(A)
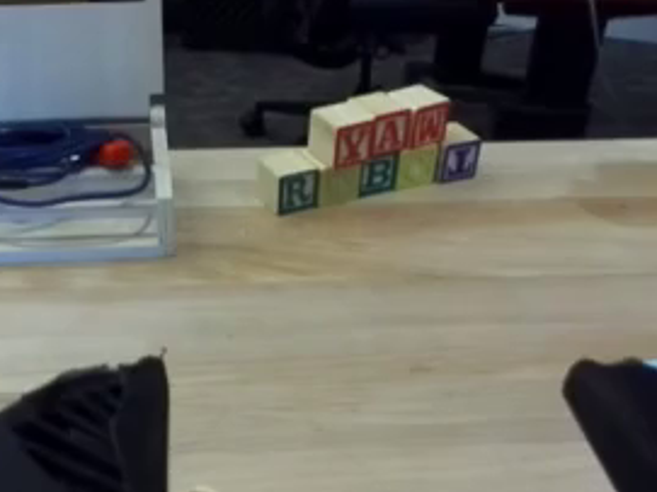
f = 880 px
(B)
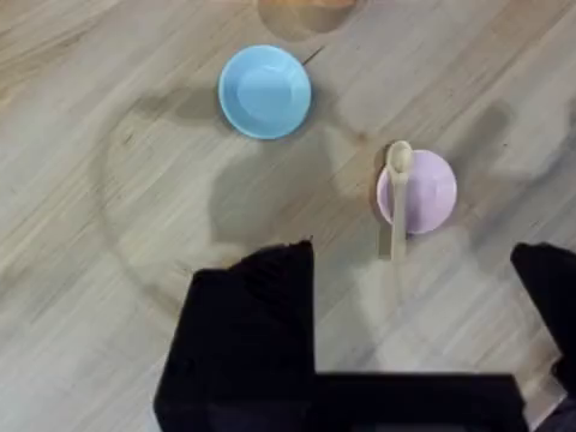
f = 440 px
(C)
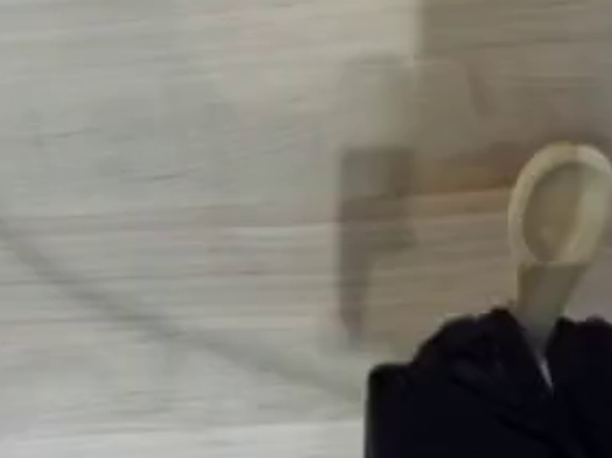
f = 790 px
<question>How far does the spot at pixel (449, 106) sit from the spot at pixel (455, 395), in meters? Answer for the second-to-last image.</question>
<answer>Looks like 0.37m.</answer>
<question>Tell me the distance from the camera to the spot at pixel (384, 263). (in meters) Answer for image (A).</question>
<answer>That's 0.55m.</answer>
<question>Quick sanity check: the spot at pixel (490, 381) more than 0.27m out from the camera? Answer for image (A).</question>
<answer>yep</answer>
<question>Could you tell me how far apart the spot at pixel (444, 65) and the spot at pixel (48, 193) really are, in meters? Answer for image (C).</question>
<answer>I'd say 0.14m.</answer>
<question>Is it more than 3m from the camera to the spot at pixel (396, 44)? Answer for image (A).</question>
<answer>nope</answer>
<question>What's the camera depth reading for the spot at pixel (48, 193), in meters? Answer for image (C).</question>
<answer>0.28m, roughly.</answer>
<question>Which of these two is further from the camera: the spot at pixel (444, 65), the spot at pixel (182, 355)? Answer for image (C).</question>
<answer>The spot at pixel (182, 355) sits farther back.</answer>
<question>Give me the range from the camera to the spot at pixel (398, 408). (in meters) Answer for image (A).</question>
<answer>The spot at pixel (398, 408) sits about 0.44m away.</answer>
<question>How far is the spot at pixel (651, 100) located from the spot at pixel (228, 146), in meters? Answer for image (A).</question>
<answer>Just about 1.28m.</answer>
